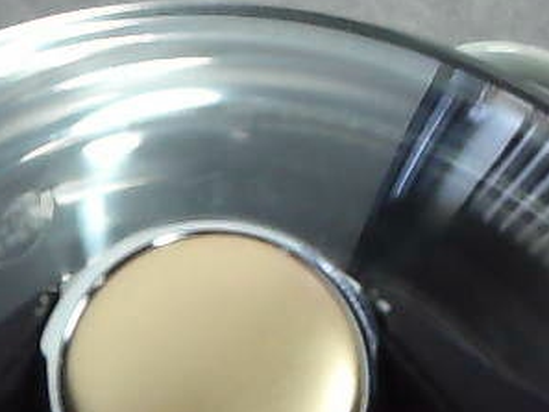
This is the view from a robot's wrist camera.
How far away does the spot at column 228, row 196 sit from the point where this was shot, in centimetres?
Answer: The depth is 17.2 centimetres.
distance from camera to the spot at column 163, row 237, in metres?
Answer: Looks like 0.109 metres.
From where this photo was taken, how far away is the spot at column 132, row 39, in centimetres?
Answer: Roughly 16.6 centimetres.
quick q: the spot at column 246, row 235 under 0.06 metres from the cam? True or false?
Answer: False
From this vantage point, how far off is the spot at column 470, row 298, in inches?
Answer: The spot at column 470, row 298 sits about 6.7 inches away.
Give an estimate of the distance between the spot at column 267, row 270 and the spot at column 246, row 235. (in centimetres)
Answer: It comes to 0.6 centimetres.
